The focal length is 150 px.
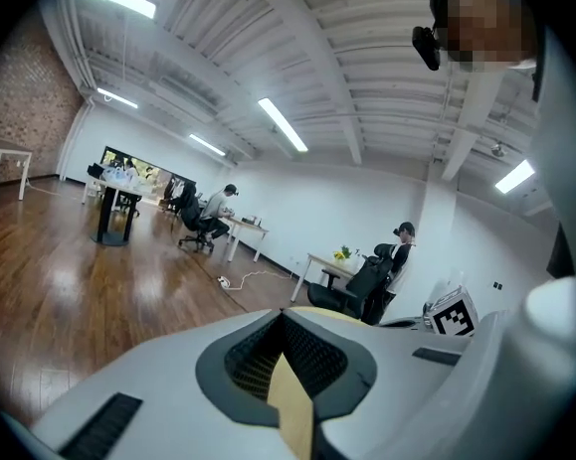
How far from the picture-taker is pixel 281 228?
3.746 m

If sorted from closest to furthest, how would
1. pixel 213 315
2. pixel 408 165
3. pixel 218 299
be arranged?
pixel 213 315 < pixel 218 299 < pixel 408 165

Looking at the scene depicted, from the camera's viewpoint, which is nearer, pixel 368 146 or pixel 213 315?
pixel 213 315

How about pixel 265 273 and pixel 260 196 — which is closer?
pixel 265 273

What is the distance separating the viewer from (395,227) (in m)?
2.330

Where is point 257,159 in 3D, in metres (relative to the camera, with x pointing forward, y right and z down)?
(4.671, -1.014, -2.346)

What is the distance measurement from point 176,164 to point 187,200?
12.172 feet

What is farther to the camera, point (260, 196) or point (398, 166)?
point (260, 196)

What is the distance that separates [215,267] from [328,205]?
2.477 metres

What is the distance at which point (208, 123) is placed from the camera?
3332 mm

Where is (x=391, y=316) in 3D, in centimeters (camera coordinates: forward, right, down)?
(200.2, 170.7, 142.2)

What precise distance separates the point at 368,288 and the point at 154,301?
199.1cm

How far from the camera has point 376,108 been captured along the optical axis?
1.623m

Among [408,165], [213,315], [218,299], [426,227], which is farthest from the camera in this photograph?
[408,165]

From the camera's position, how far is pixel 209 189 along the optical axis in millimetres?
5460

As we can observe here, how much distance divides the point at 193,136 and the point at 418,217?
5.693 metres

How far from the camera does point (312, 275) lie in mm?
3106

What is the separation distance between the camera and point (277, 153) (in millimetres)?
4198

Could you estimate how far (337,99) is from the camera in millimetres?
1502

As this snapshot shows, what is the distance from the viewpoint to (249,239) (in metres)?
4.354

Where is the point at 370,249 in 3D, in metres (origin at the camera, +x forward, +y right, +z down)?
(2.528, 1.493, 0.359)

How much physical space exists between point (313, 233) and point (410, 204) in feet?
6.410

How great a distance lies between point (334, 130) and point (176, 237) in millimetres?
3749
